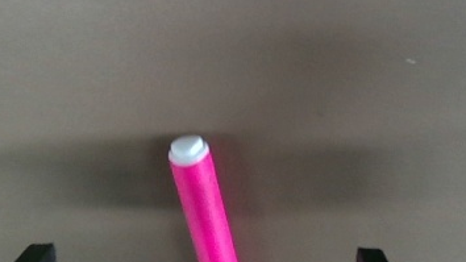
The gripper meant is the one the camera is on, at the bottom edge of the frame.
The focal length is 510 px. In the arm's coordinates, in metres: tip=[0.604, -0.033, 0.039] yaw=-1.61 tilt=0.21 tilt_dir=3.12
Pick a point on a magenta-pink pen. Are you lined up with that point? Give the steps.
Magenta-pink pen: at (192, 166)
Going straight down, the gripper lands at: (214, 201)
Error right in the picture ≈ -0.008 m
Error up in the picture ≈ 0.016 m
Picture right, in the arm's axes = (cos(yaw), sin(yaw)) = (cos(-1.61), sin(-1.61)) = (-0.039, -0.999)
Picture up, in the arm's axes = (-sin(yaw), cos(yaw)) = (0.999, -0.039)
Move = error right × picture right + error up × picture up = -0.008 × (-0.039, -0.999) + 0.016 × (0.999, -0.039) = (0.016, 0.007) m
Goal = tip + move = (0.604, -0.033) + (0.016, 0.007) = (0.620, -0.026) m
Distance to move = √(0.016² + 0.007²) = 0.017 m
Lined up (within 0.02 m)? 0.017 < 0.02, so yes
